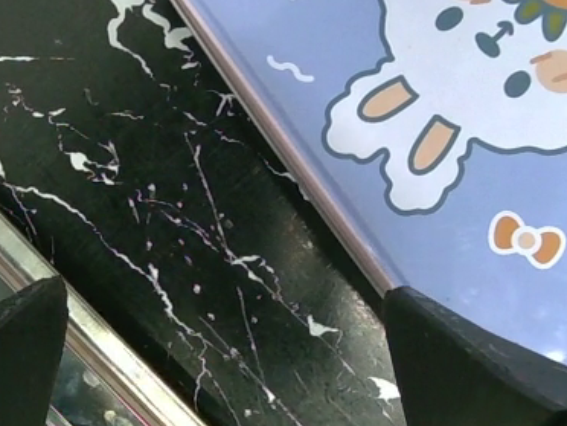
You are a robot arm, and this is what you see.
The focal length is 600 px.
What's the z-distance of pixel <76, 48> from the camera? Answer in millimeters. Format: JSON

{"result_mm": 209}

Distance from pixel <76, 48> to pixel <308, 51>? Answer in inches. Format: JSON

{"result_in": 3.8}

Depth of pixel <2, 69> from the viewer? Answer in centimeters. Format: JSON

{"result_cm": 20.8}

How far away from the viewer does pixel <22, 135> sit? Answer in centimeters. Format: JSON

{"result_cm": 20.9}

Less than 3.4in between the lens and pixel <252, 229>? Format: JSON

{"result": false}

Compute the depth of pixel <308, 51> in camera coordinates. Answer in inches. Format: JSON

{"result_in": 6.3}

